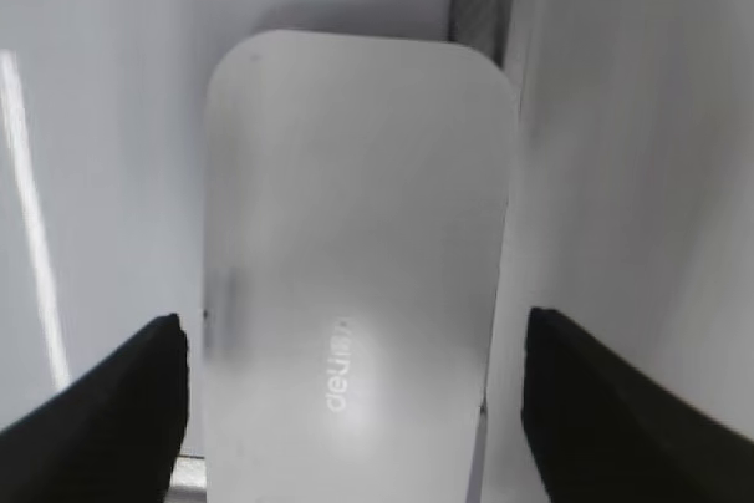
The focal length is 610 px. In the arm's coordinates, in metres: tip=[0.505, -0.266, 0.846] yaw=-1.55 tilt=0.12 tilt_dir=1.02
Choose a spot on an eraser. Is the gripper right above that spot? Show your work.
Eraser: at (356, 286)
Spot straight below the gripper: (358, 312)
Offset right in the image ≈ 0.000 m
Offset up in the image ≈ 0.006 m
Image right, in the arm's axes = (cos(yaw), sin(yaw)) = (cos(-1.55), sin(-1.55)) = (0.021, -1.000)
Image up, in the arm's axes = (-sin(yaw), cos(yaw)) = (1.000, 0.021)
Move = offset right · image right + offset up · image up = 0.000 · (0.021, -1.000) + 0.006 · (1.000, 0.021) = (0.006, 0.000) m
Goal = tip + move = (0.505, -0.266) + (0.006, 0.000) = (0.511, -0.266) m
Distance to move = √(0.006² + 0.000²) = 0.006 m
Lined up (within 0.02 m)? 0.006 < 0.02, so yes
